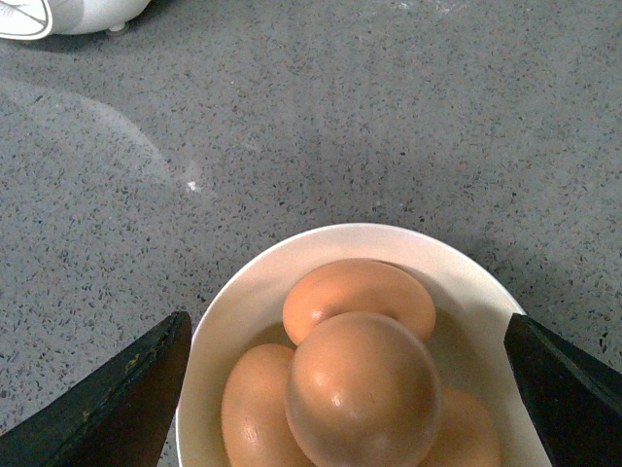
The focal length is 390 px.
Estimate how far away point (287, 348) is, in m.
0.143
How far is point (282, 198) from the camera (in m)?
0.212
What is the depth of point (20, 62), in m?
0.292
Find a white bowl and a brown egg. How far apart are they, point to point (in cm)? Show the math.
White bowl: at (476, 306), depth ≈ 13.8 cm
Brown egg: at (363, 399), depth ≈ 8.8 cm
Difference across the image ≈ 4.9 cm
Depth difference = 13.8 − 8.8 = 5.0 cm
Distance = √(difference across the image² + depth difference²) = √(4.9² + 5.0²) = 7.0 cm
